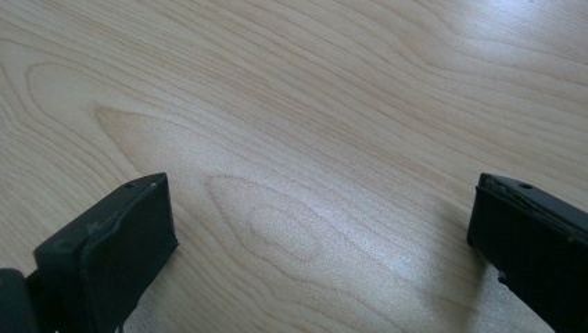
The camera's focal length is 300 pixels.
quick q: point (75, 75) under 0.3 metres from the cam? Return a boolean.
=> True
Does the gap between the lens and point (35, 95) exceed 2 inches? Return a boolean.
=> True
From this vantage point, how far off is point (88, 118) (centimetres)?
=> Approximately 11.7 centimetres
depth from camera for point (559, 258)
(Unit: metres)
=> Approximately 0.061 metres
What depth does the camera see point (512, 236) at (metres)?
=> Approximately 0.071 metres
